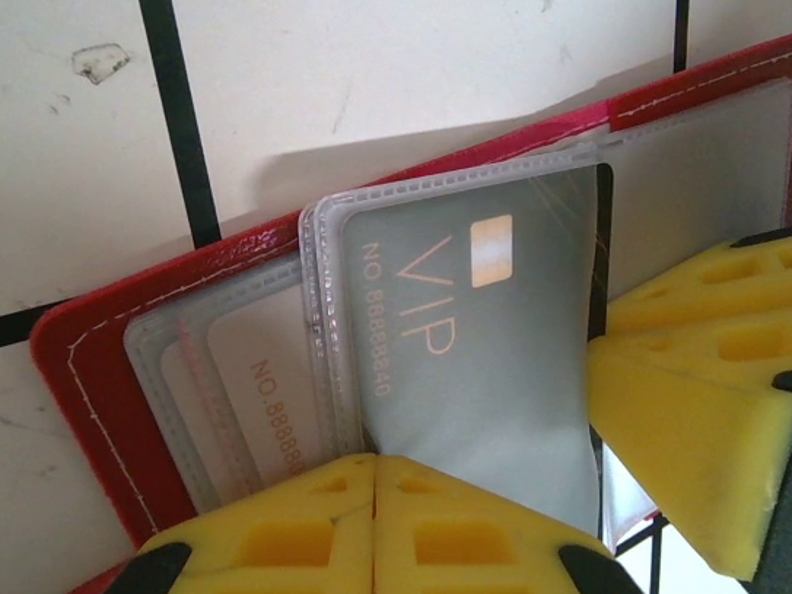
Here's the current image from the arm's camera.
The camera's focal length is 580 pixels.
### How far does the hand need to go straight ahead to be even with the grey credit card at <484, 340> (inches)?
Around 0.5 in.

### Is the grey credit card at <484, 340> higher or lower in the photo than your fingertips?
Higher.

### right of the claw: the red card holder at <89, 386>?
No.

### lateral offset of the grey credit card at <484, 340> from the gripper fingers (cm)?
Right: 1.9 cm.

